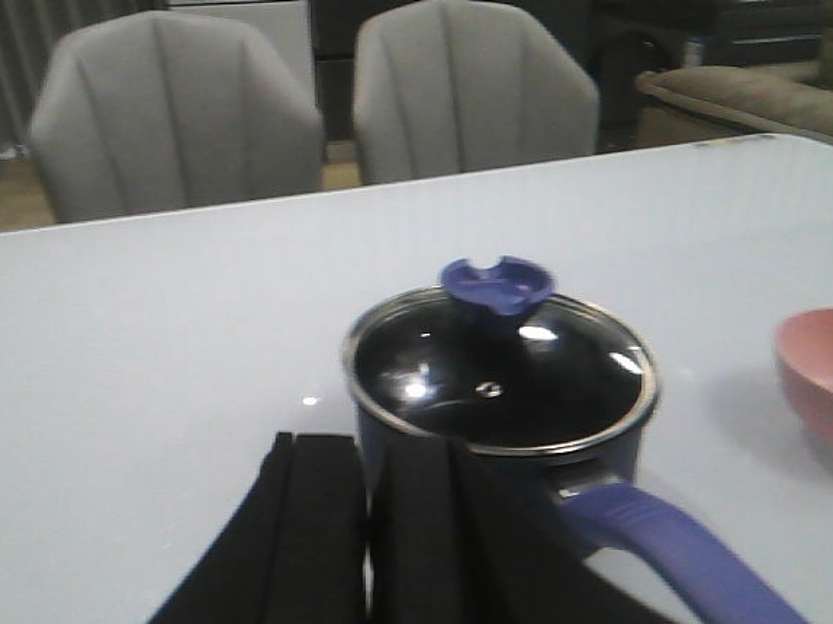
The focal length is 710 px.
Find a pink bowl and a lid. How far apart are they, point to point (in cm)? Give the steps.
Pink bowl: at (807, 337), depth ≈ 49.3 cm
Lid: at (553, 383), depth ≈ 35.7 cm
Difference across the image ≈ 20.8 cm
Depth difference = 49.3 - 35.7 = 13.6 cm
Straight-line distance = sqrt(difference across the image^2 + depth difference^2) = sqrt(20.8^2 + 13.6^2) = 24.9 cm
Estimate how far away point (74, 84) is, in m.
1.174
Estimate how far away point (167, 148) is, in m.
1.285
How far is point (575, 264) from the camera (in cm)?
70.7
